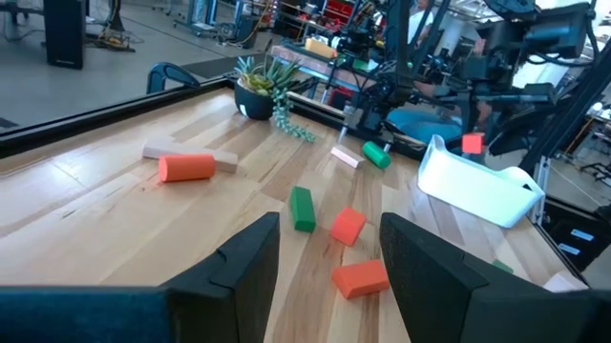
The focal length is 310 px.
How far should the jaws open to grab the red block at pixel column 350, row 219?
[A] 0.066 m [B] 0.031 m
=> [B]
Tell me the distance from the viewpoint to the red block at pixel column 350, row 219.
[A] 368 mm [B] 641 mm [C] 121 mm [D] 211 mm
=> [A]
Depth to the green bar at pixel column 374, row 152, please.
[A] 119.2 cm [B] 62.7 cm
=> [B]
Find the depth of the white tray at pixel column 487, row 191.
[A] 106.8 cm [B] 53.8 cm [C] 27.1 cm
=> [B]
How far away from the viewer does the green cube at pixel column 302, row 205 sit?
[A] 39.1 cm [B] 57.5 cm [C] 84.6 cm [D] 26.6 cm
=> [A]
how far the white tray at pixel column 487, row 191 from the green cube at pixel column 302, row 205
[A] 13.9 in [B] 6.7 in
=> [A]
